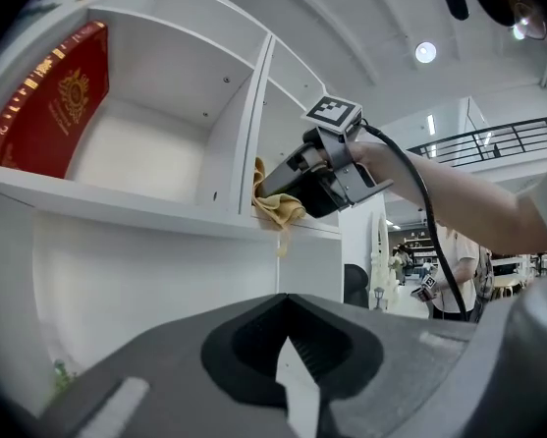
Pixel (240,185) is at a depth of 18.7 cm.
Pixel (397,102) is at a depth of 236.0 cm.
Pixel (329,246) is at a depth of 38.0 cm.
